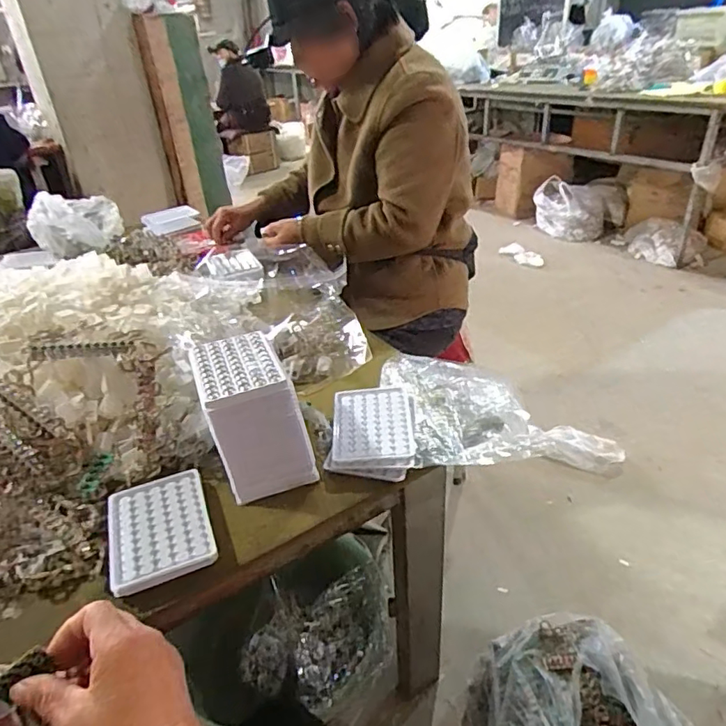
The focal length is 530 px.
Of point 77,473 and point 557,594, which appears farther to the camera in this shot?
point 557,594

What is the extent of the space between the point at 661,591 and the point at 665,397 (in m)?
0.78

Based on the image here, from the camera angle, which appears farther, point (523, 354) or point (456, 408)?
point (523, 354)

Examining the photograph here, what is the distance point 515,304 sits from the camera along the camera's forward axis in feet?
8.12

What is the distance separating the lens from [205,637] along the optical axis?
143.5 cm

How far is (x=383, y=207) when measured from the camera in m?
1.02

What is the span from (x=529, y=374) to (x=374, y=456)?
1.52 m

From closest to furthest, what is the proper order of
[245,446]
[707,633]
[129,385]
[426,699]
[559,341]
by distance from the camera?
[245,446] → [129,385] → [426,699] → [707,633] → [559,341]

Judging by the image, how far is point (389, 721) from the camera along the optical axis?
102.4cm

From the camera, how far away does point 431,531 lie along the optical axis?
84.7 cm

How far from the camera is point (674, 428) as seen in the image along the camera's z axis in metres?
1.70

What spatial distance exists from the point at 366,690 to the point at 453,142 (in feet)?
3.27

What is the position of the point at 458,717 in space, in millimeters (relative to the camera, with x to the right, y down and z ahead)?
(190, 705, 1061)

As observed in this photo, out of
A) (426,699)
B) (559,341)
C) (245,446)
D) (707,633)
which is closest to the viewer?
(245,446)

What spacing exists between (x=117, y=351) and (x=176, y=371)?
0.249 feet

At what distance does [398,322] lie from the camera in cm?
118.1

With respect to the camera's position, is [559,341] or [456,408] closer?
[456,408]

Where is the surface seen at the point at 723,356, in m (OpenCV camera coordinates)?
(1.346, -0.025, 1.996)

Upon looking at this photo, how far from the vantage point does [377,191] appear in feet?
3.39

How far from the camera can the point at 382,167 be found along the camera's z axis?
101.6 centimetres

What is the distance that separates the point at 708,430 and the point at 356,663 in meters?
1.33

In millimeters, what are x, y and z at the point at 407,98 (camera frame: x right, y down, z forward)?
(81, -483, 976)

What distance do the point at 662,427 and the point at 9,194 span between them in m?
2.44
